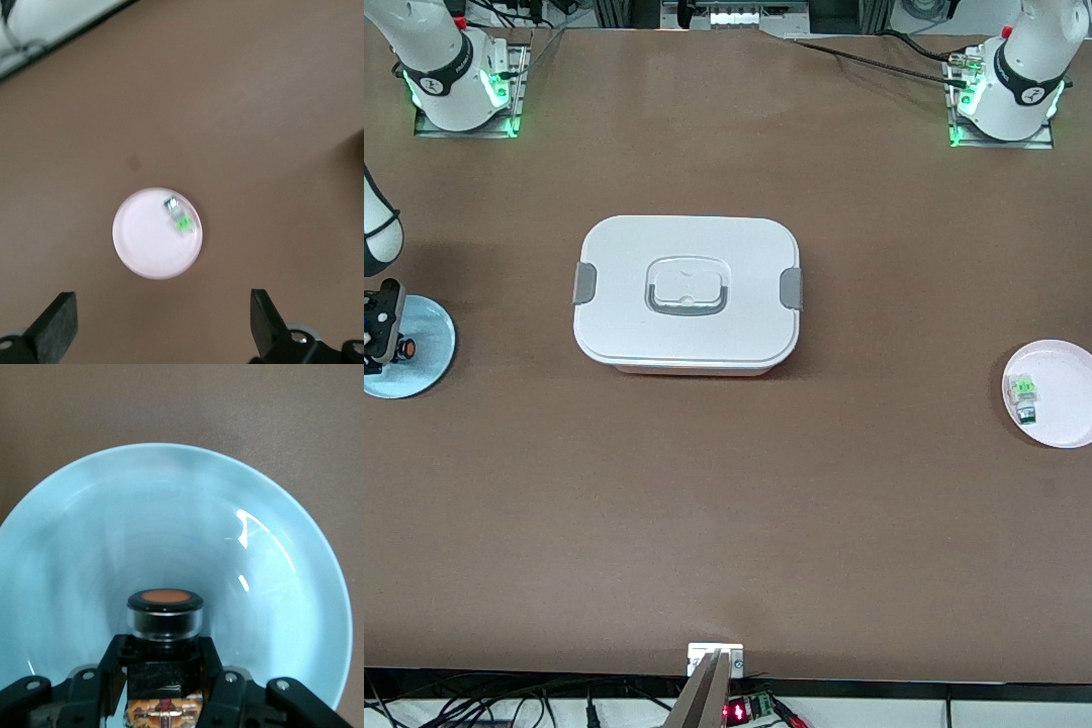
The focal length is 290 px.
[INFO] the surface at column 290, row 489 to the orange switch at column 163, row 608 dist: 87 mm.
[INFO] point-to-point distance the blue plate at column 77, row 554–the surface at column 72, row 652: 55 mm.
[INFO] depth at the orange switch at column 163, row 608: 130 mm.
[INFO] the blue plate at column 77, row 554 z-depth: 157 mm.
